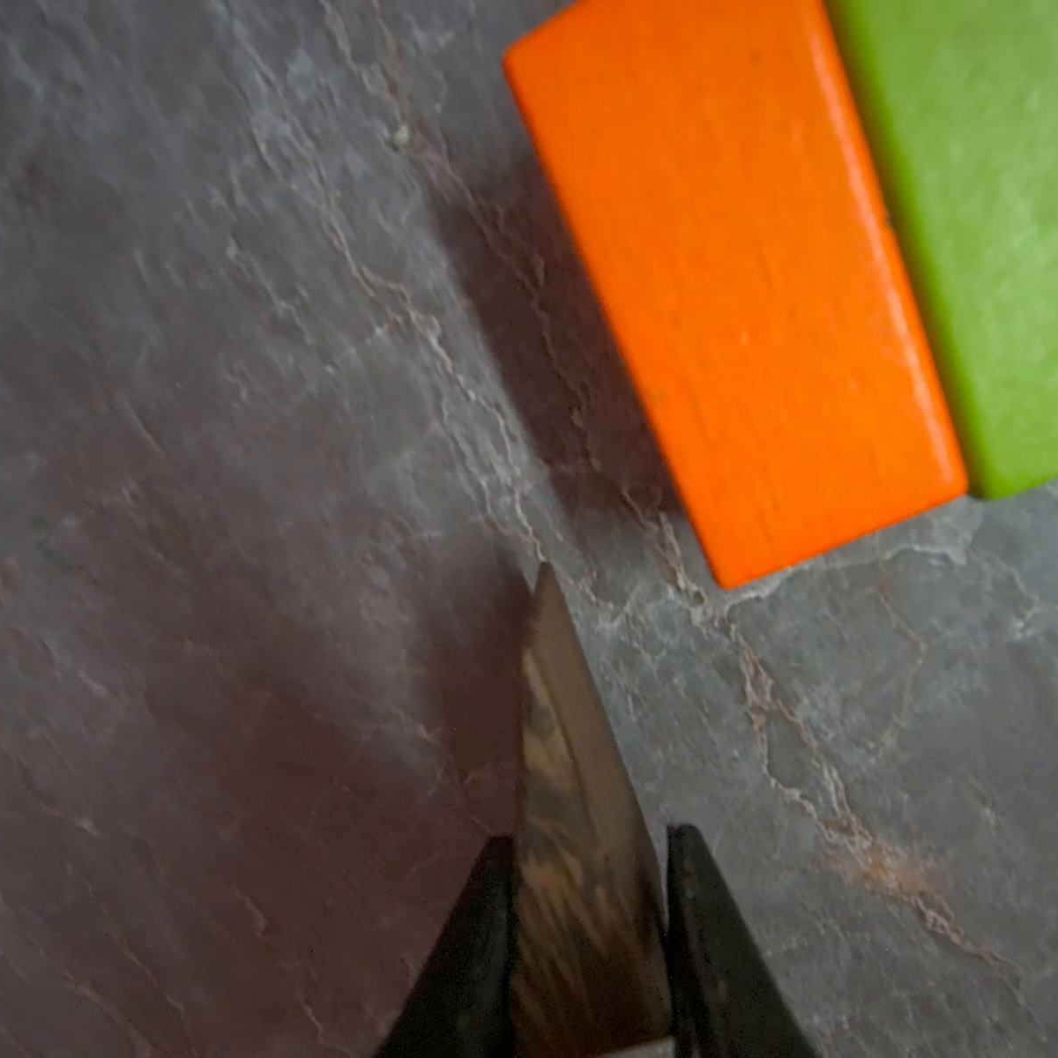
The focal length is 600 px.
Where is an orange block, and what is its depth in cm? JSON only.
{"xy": [688, 108], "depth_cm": 5.8}
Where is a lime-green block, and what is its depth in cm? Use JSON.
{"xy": [1046, 115], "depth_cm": 5.6}
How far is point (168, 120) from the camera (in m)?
0.092
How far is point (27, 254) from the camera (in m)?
0.101
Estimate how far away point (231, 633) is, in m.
0.119
